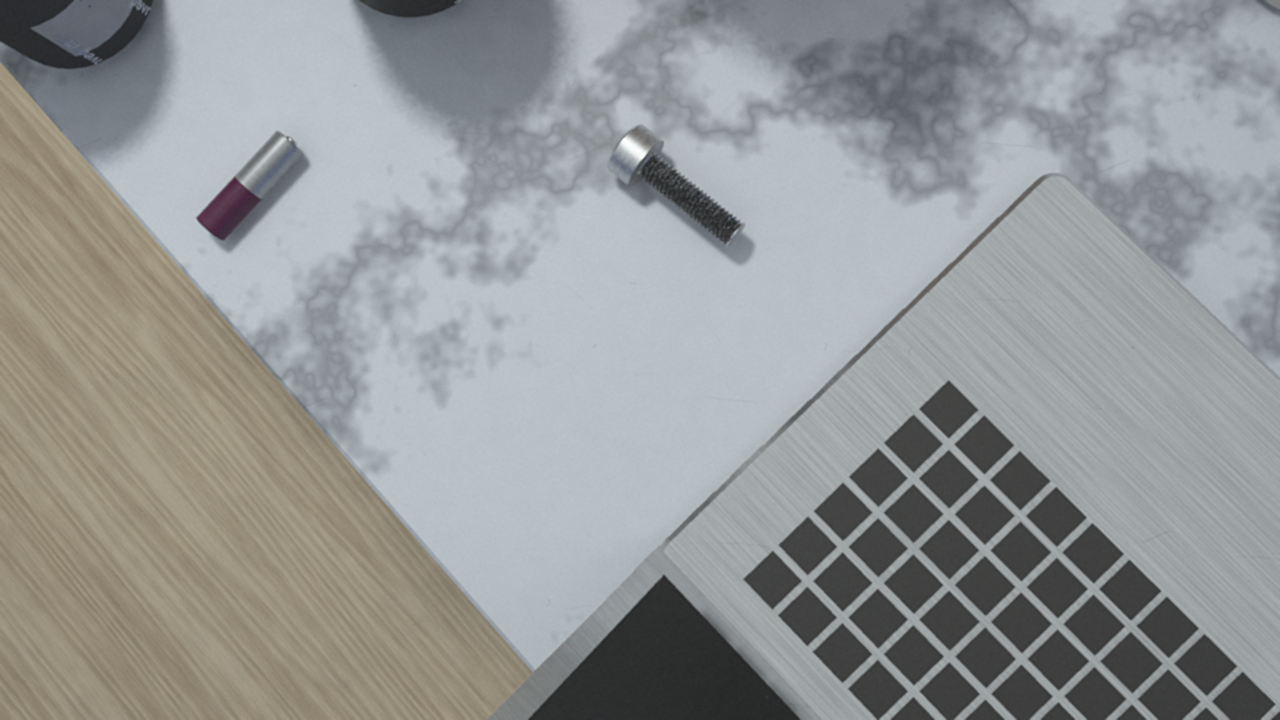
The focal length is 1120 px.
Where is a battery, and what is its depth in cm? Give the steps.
Location: (250, 185)
Opposite edges: (208, 231), (292, 139)
Apparent size = √((292 − 208)² + (231 − 139)²) = 125 px
Physical size ≈ 5.1 cm
Depth = focal length × physical size / apparent size = 1120 × 5.1 / 125 = 45.7 cm
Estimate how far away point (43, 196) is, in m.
1.25
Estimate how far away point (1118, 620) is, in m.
0.42
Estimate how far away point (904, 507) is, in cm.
43.3
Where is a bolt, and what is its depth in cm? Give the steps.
Location: (670, 183)
Opposite edges: (619, 142), (737, 236)
Apparent size = √((737 − 619)² + (236 − 142)²) = 151 px
Physical size ≈ 6.0 cm
Depth = focal length × physical size / apparent size = 1120 × 6.0 / 151 = 44.5 cm
